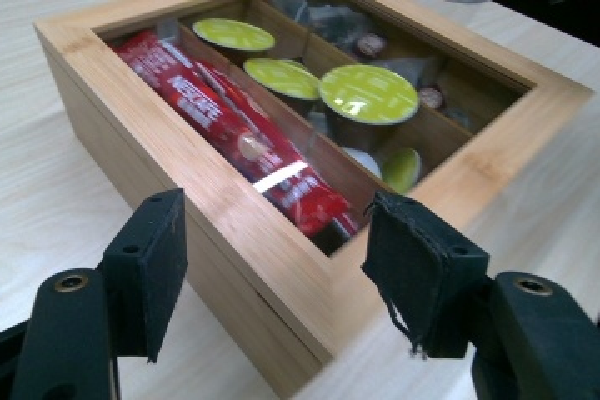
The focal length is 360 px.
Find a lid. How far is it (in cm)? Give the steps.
Position in the image: (369, 95)
Edge pixels: (320, 95), (415, 95)
Size in pixels = 415 - 320 = 95 px
True size: about 5.3 cm
Distance from the camera = focal length * true size / size in pixels = 360 * 5.3 / 95 = 20.1 cm
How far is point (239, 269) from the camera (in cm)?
13.3
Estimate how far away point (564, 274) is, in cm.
23.4
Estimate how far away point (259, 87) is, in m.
0.201
